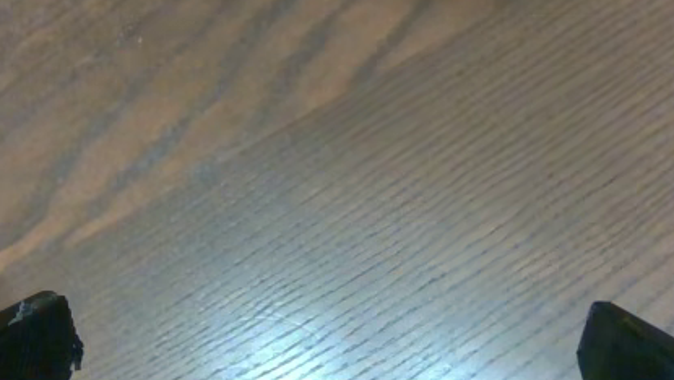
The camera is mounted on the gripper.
Prompt: Based on this photo, what's the distance between the spot at x=600, y=239 and the spot at x=403, y=327? I need it in cm.
Response: 8.9

Prompt: Can you tell how far the spot at x=470, y=64 is from the camera? I need it in cm.
Response: 21.1

Prompt: Camera distance of the spot at x=600, y=239? I need it in cm.
Response: 22.3

Prompt: Tell me how far into the scene the spot at x=531, y=310 sits, measured from the camera. I need it in cm.
Response: 22.9

Prompt: Need depth of the spot at x=85, y=38 from the camera. I need it in cm.
Response: 21.1

Prompt: What's the z-distance of the spot at x=458, y=208 from the camera? I need it in cm.
Response: 22.1

